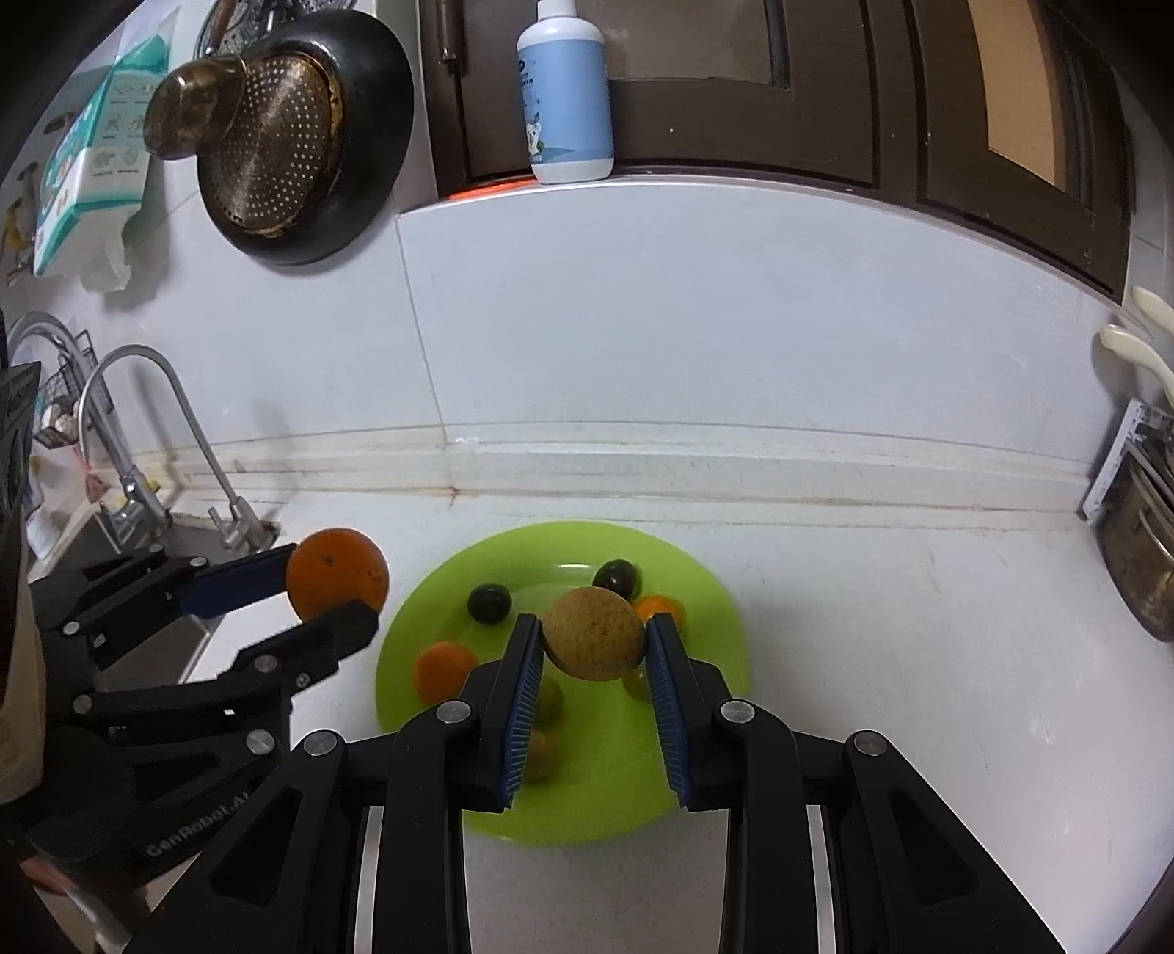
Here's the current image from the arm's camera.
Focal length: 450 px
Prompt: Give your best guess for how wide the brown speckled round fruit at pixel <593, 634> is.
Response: approx. 2.5 centimetres

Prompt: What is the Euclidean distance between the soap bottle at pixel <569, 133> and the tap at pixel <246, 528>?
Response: approx. 44.4 centimetres

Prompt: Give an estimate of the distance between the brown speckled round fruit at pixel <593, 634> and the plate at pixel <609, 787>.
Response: approx. 13.7 centimetres

